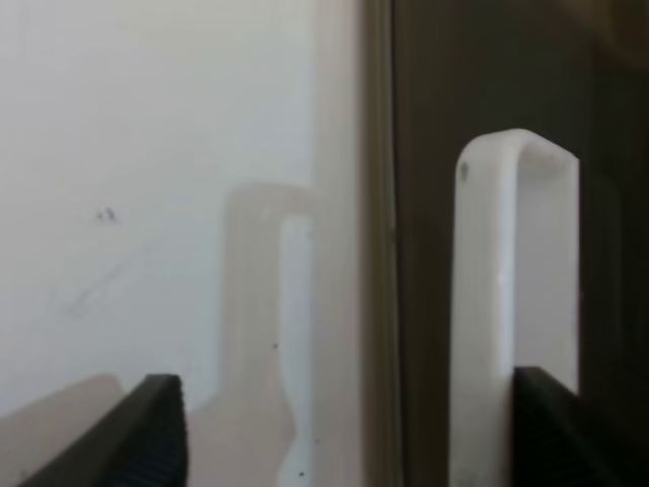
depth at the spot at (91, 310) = 12.4 centimetres
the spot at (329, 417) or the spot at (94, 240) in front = the spot at (94, 240)
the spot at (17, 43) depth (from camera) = 12.0 centimetres
